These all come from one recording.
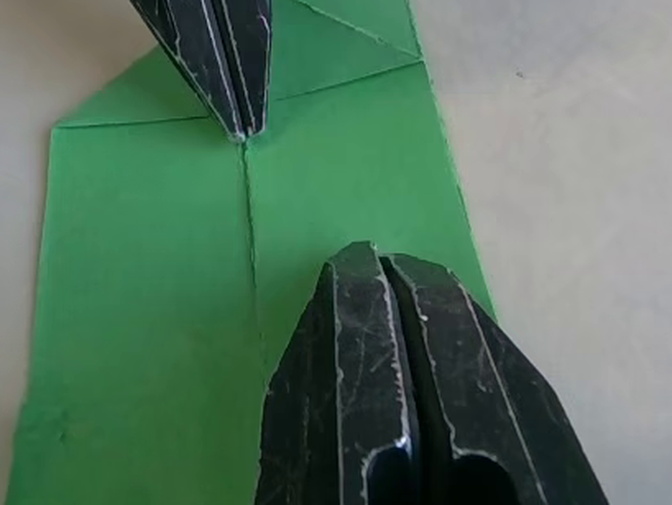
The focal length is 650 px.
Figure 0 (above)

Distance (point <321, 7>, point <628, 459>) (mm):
100
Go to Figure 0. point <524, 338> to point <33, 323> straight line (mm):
80
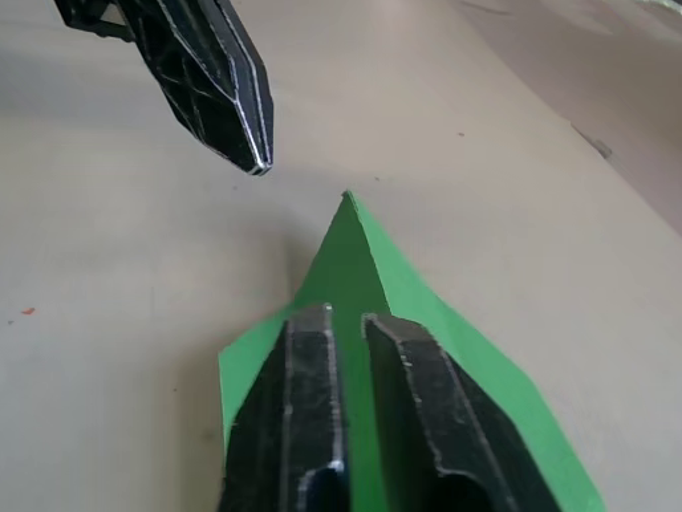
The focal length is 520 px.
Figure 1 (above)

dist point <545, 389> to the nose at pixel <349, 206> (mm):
94
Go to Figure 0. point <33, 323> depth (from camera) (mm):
108
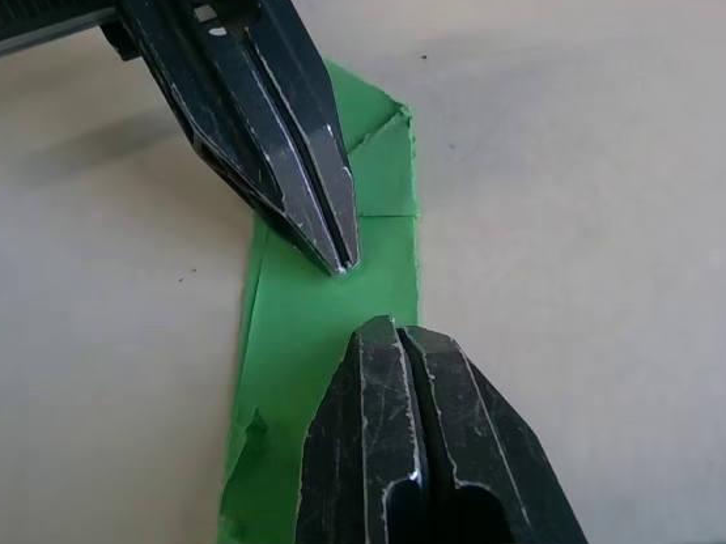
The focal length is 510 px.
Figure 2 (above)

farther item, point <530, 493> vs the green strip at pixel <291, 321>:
green strip at pixel <291, 321>
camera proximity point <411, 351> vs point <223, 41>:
point <411, 351>
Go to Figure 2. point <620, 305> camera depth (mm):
108
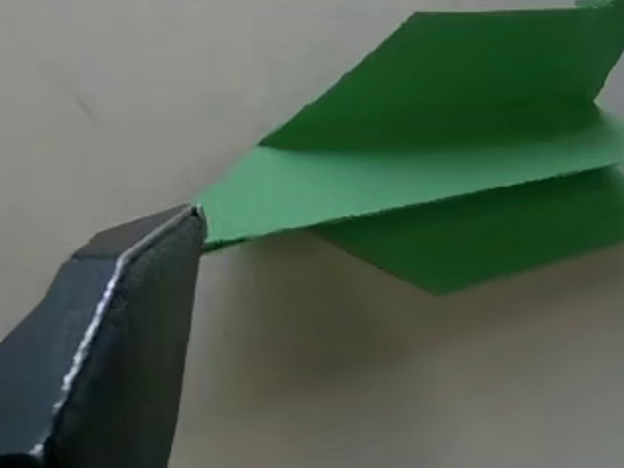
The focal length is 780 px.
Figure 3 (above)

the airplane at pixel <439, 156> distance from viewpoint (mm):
188
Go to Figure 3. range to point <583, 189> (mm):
219
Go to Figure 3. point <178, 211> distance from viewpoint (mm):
97
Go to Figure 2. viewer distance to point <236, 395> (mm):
101
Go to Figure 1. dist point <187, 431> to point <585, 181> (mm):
255
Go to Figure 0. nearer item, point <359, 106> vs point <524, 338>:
point <524, 338>
